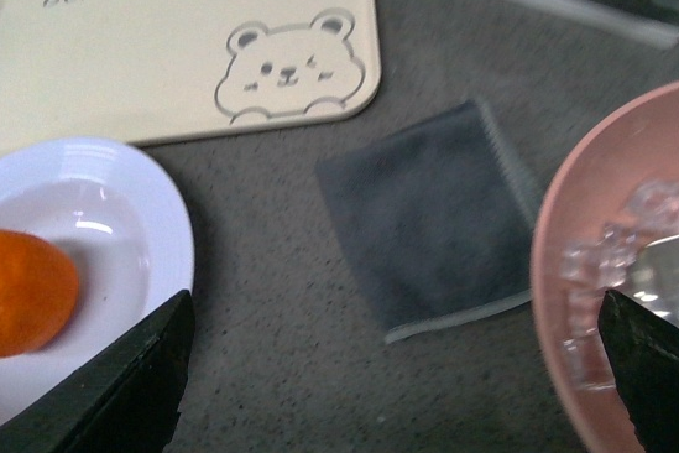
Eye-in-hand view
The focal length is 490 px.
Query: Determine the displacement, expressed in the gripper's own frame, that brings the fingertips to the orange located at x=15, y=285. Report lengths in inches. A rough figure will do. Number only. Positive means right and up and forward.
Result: [-7, -4, 5]
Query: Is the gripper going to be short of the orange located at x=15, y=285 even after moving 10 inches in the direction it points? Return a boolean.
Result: false
